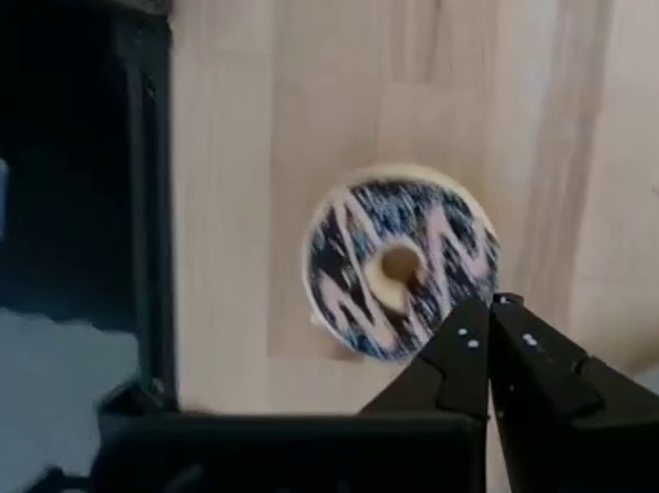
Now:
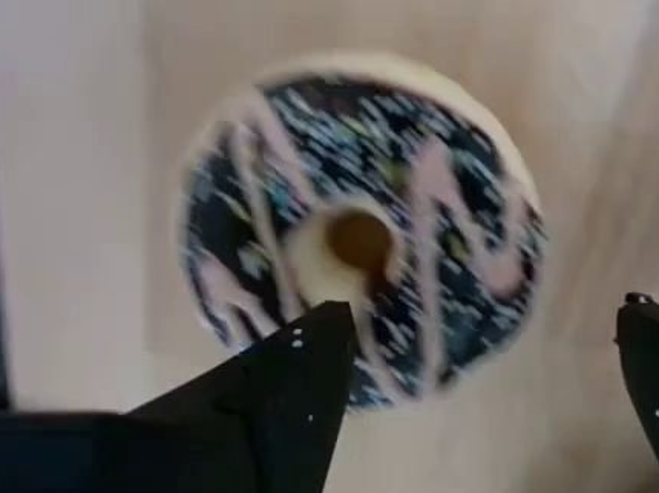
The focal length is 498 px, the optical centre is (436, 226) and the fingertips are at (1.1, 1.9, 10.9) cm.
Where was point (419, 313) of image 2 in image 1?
[437, 293]
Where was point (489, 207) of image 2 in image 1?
[467, 234]
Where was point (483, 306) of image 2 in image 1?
[470, 285]
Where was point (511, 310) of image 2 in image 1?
[485, 285]
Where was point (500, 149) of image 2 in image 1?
[468, 204]
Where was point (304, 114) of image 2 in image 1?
[370, 198]
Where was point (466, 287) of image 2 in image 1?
[460, 276]
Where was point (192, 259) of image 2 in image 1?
[315, 279]
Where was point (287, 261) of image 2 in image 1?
[365, 275]
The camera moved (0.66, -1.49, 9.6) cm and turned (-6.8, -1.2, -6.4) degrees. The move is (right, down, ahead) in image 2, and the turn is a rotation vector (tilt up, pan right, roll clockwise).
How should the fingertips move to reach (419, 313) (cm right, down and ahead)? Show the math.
Same point in image 1: (437, 293)
Lens distortion: small
Corrected for the turn = (437, 293) rotated by (6.8, 1.2, 6.4) degrees = (443, 234)
Disparity in y = 234 - 313 = -79 px
Pixels from centre = 234 - 226 = 8 px
Depth = (focal length * move down - pixels from centre * move ahead) / disparity = (498 * (-1.49) - 8 * 9.6) / (-79) = (-742.02 - 76.8) / (-79) = -818.82 / (-79) = 10.4 cm
Right of the camera = (x - centre x) * depth / focal length = (419 - 436) * 10.4 / 498 = -0.4 cm
Down from the camera = (y - centre y) * depth / focal length = (313 - 226) * 10.4 / 498 = 1.8 cm
Offset = (right, down, depth) - fingertips = (-0.4, 1.8, 10.4) - (1.1, 1.9, 10.9) = (-1.5, -0.1, -0.5) cm
If I closed now, would that point be between the fingertips? yes
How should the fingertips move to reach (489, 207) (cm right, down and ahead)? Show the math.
Same point in image 1: (467, 234)
Lens distortion: small
Corrected for the turn = (467, 234) rotated by (6.8, 1.2, 6.4) degrees = (480, 179)
Disparity in y = 179 - 207 = -28 px
Pixels from centre = 179 - 226 = -47 px
Depth = (focal length * move down - pixels from centre * move ahead) / disparity = (498 * (-1.49) - (-47) * 9.6) / (-28) = (-742.02 - (-451.2)) / (-28) = -290.82 / (-28) = 10.4 cm
Right of the camera = (x - centre x) * depth / focal length = (489 - 436) * 10.4 / 498 = 1.1 cm
Down from the camera = (y - centre y) * depth / focal length = (207 - 226) * 10.4 / 498 = -0.4 cm
Offset = (right, down, depth) - fingertips = (1.1, -0.4, 10.4) - (1.1, 1.9, 10.9) = (0.0, -2.3, -0.5) cm
If I closed now, would that point be between the fingertips? no
